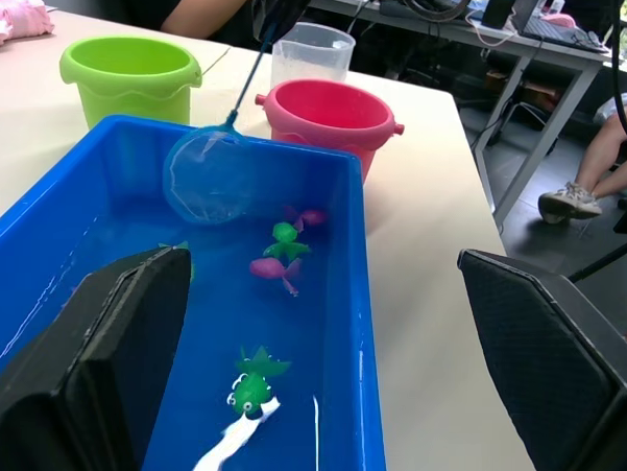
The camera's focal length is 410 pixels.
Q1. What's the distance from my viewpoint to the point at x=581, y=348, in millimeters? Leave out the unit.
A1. 61

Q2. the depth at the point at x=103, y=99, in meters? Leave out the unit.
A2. 0.365

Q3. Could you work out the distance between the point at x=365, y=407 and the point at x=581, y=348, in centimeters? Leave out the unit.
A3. 12.0

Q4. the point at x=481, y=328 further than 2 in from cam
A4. Yes

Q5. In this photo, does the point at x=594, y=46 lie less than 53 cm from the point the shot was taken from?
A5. No

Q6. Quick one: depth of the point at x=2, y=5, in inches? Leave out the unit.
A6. 23.7

